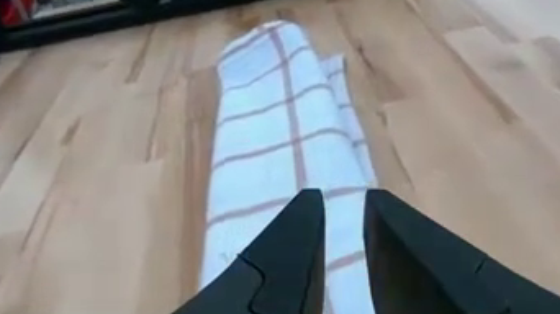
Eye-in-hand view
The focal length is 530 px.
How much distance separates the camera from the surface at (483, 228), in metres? 0.290
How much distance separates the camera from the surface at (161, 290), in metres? 0.294
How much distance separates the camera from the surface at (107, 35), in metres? 0.696
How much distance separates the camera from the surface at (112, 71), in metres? 0.580
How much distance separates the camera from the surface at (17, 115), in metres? 0.517
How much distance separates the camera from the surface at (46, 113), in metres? 0.508
